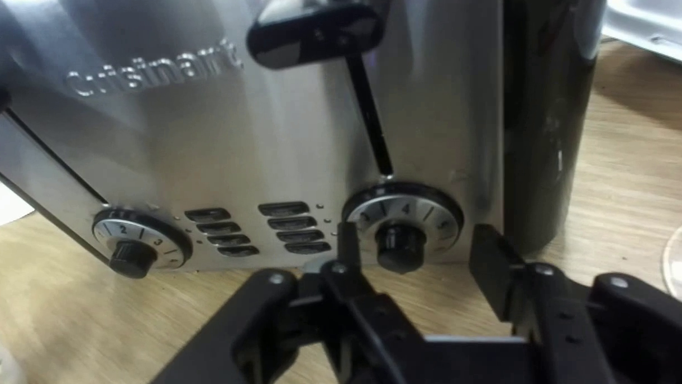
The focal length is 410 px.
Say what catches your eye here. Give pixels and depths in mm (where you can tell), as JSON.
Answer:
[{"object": "silver dial ring", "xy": [437, 240]}, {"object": "black stub", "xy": [401, 252], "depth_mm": 159}]

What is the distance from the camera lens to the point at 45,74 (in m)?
0.138

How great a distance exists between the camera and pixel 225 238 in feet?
0.657

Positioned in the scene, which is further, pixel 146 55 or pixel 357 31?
pixel 146 55

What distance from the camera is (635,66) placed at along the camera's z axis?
25.8 centimetres

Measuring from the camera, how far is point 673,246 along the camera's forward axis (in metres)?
0.183

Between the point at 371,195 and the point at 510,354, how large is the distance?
7.8 centimetres

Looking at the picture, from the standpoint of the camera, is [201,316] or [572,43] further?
[201,316]

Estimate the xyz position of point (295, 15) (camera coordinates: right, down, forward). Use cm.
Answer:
(-1.0, -3.8, 8.9)

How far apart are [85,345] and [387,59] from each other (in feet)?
0.779

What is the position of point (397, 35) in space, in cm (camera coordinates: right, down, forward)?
(1.5, -4.2, 11.0)

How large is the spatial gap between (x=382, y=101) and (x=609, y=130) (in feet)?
0.579

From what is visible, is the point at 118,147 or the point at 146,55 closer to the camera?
the point at 146,55

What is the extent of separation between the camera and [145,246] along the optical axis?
20.0 cm

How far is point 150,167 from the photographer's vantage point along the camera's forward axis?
166 mm

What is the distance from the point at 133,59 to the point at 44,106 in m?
0.047

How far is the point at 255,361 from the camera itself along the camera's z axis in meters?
0.095

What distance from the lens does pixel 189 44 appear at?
12.2cm
